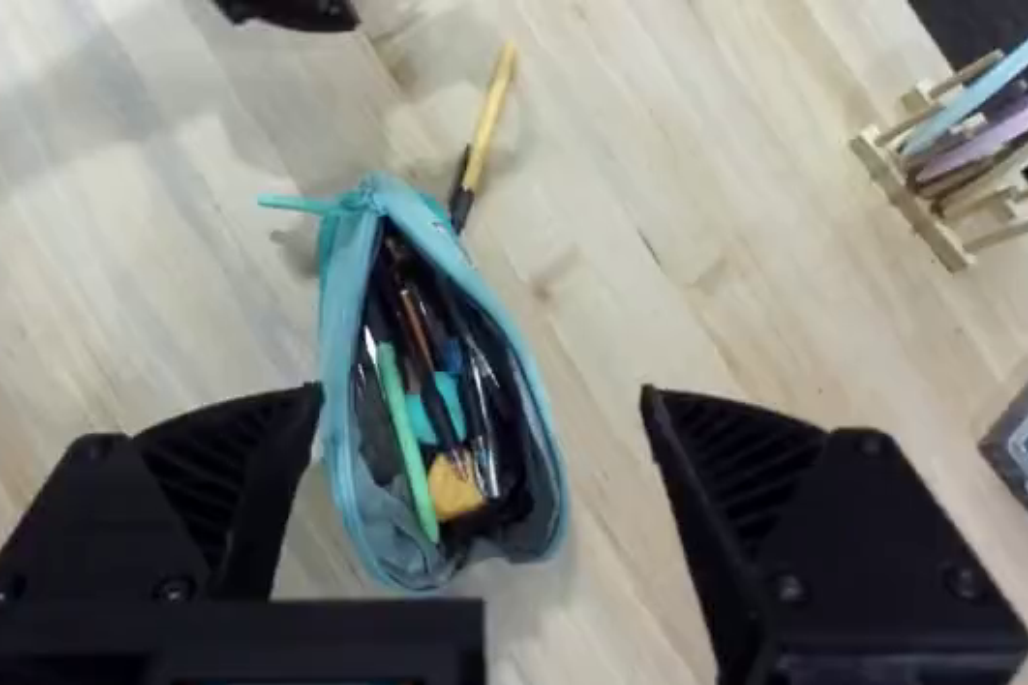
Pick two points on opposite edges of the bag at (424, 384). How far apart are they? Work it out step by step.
Actual size: about 21.8 cm
Edge pixels: (373, 173), (468, 562)
Size in the image = sqrt((468 - 373)^2 + (562 - 173)^2) = 400 px
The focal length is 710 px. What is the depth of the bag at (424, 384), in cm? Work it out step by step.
Depth = focal length * actual size / size in the image = 710 * 21.8 / 400 = 38.7 cm
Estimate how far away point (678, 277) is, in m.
0.48
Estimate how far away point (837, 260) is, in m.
0.51
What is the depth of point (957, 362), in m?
0.52
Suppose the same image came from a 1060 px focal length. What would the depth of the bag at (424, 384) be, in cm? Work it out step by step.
Depth = focal length * actual size / size in the image = 1060 * 21.8 / 400 = 57.8 cm
